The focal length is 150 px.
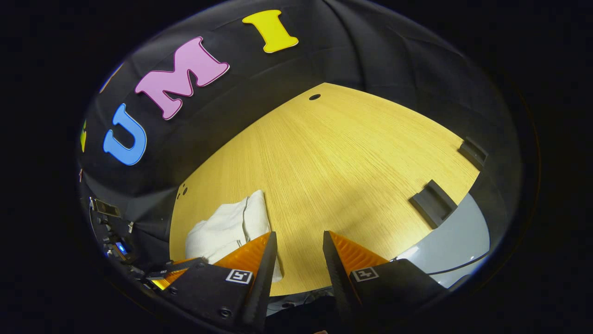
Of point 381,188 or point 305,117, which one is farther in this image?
point 305,117

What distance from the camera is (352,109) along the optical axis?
15.95 inches

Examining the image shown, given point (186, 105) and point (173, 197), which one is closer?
point (186, 105)

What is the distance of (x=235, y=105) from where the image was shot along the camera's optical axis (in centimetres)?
56.2

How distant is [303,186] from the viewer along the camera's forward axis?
313mm

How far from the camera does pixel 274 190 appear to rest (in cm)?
34.9

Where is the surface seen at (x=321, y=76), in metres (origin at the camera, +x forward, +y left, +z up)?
(0.623, -0.123, 0.554)

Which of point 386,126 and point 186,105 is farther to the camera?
point 186,105

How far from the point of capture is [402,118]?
0.929ft

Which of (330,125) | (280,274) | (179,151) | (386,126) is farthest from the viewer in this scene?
(179,151)

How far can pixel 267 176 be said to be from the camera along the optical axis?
15.58 inches

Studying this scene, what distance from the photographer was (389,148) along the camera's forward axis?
0.843ft

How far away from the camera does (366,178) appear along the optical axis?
0.248 meters

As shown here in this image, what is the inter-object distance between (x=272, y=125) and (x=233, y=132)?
22.3 centimetres

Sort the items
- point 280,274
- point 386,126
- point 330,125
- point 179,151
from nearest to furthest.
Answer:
point 280,274 < point 386,126 < point 330,125 < point 179,151

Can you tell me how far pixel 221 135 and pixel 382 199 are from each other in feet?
2.332

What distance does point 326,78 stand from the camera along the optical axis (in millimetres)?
652

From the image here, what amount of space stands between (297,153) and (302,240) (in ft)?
0.816

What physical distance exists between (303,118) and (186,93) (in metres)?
0.508

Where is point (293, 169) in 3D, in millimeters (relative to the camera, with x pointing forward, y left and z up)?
(362, 10, 3)

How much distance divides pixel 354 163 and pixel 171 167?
2.867 feet

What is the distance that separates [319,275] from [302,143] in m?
0.360

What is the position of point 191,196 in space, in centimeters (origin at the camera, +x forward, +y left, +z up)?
(58.7, 52.3, -14.6)
